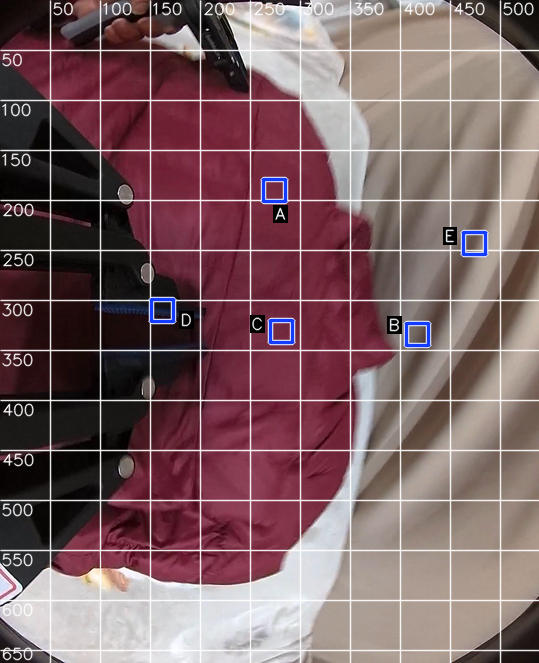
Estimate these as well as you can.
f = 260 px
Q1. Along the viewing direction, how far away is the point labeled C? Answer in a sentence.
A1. It's 0.143 metres away.

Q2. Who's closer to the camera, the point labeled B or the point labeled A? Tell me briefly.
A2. Closer: the point labeled A

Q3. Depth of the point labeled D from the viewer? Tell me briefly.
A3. Roughly 0.086 metres from the viewpoint.

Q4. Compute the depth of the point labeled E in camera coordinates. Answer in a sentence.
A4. The camera is 0.161 metres from the point labeled E.

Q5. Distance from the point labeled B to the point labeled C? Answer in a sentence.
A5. I'd say 0.156 metres.

